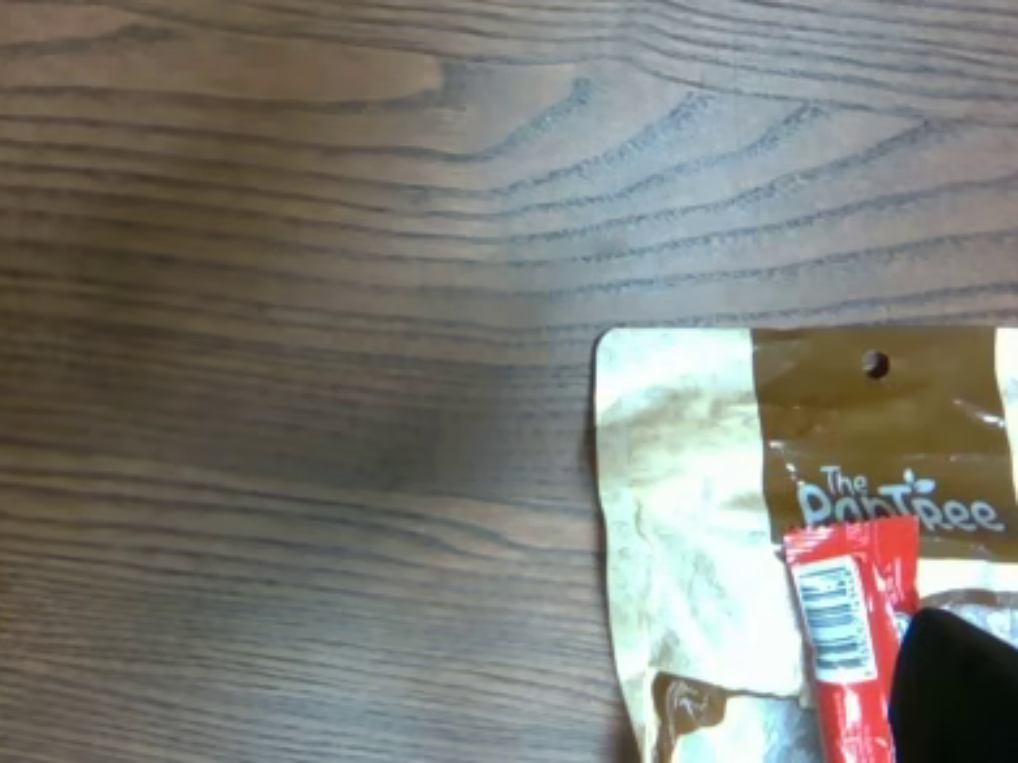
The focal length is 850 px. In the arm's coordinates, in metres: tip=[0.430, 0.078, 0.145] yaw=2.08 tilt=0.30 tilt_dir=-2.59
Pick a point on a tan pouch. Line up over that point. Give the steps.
Tan pouch: at (972, 430)
Going straight down, the gripper lands at: (428, 391)
Gap right in the image ~ 0.154 m
Gap up in the image ~ -0.009 m
Image right, in the arm's axes = (cos(yaw), sin(yaw)) = (cos(2.08), sin(2.08)) = (-0.487, 0.873)
Image up, in the arm's axes = (-sin(yaw), cos(yaw)) = (-0.873, -0.487)
Move = gap right * image right + gap up * image up = 0.154 * (-0.487, 0.873) + (-0.009) * (-0.873, -0.487) = (-0.067, 0.139) m
New position = tip + move = (0.430, 0.078) + (-0.067, 0.139) = (0.363, 0.217) m
Distance to move = sqrt((-0.067)**2 + 0.139**2) = 0.154 m
Lined up before moving (within 0.02 m)? 0.154 >= 0.02, so no
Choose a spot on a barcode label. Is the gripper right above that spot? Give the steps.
Barcode label: at (826, 579)
Going straight down, the gripper lands at: (428, 391)
Gap right in the image ~ 0.105 m
Gap up in the image ~ -0.044 m
Image right, in the arm's axes = (cos(yaw), sin(yaw)) = (cos(2.08), sin(2.08)) = (-0.487, 0.873)
Image up, in the arm's axes = (-sin(yaw), cos(yaw)) = (-0.873, -0.487)
Move = gap right * image right + gap up * image up = 0.105 * (-0.487, 0.873) + (-0.044) * (-0.873, -0.487) = (-0.013, 0.113) m
New position = tip + move = (0.430, 0.078) + (-0.013, 0.113) = (0.417, 0.191) m
Distance to move = sqrt((-0.013)**2 + 0.113**2) = 0.114 m
Lined up (within 0.02 m)? 0.114 >= 0.02, so no
